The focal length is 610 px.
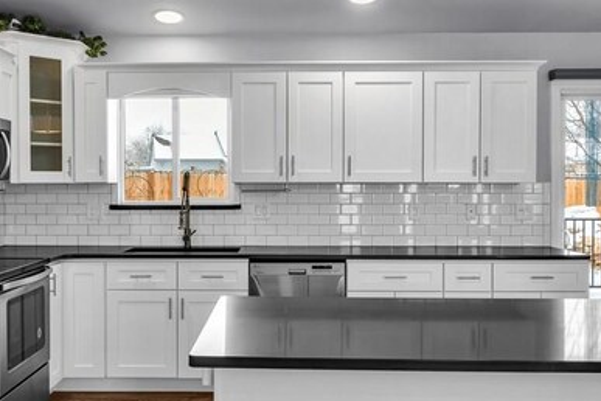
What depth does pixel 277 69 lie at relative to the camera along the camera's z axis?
4189mm

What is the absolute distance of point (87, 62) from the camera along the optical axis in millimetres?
4134

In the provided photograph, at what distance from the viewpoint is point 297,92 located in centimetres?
420

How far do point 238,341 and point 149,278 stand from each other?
94.4 inches

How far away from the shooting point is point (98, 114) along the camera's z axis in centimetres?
413

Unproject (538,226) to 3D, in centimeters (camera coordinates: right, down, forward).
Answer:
(170, 18, 456)

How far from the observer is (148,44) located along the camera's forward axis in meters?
4.45

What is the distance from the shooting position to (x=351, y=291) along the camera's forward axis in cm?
391

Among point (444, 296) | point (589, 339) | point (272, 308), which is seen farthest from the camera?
point (444, 296)

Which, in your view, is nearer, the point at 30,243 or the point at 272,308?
the point at 272,308

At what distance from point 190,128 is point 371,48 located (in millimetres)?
1443

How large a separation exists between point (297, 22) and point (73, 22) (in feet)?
5.17

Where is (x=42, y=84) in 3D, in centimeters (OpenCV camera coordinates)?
(-171, -77, 396)

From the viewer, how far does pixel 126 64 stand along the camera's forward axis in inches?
162

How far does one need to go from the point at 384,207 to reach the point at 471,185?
64 cm

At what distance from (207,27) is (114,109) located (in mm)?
889

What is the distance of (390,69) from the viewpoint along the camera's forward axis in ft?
13.8

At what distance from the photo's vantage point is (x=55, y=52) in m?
4.01

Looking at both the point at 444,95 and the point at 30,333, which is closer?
the point at 30,333

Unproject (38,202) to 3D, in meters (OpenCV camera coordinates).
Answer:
(-1.91, 0.02, 4.35)

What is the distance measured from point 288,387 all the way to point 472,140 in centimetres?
303

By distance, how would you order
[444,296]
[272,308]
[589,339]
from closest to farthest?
[589,339] < [272,308] < [444,296]

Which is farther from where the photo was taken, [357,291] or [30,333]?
[357,291]
